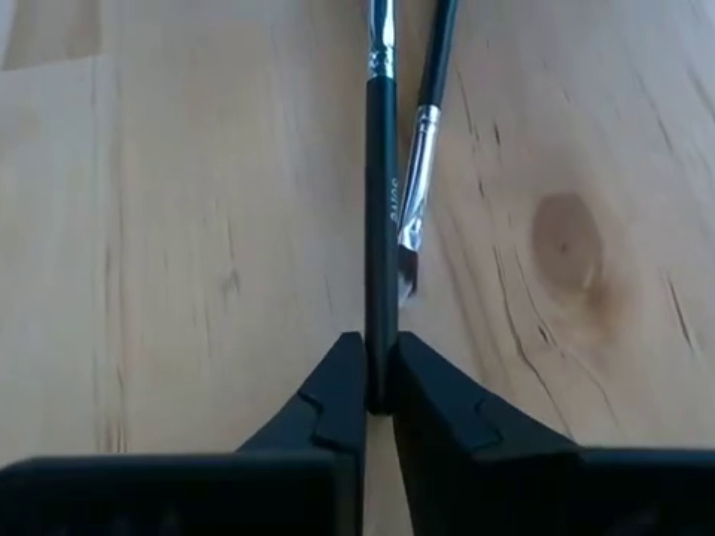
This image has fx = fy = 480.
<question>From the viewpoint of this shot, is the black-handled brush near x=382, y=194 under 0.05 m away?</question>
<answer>no</answer>
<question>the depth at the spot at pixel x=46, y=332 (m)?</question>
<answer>0.11 m</answer>
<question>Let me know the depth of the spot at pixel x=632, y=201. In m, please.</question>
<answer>0.11 m</answer>
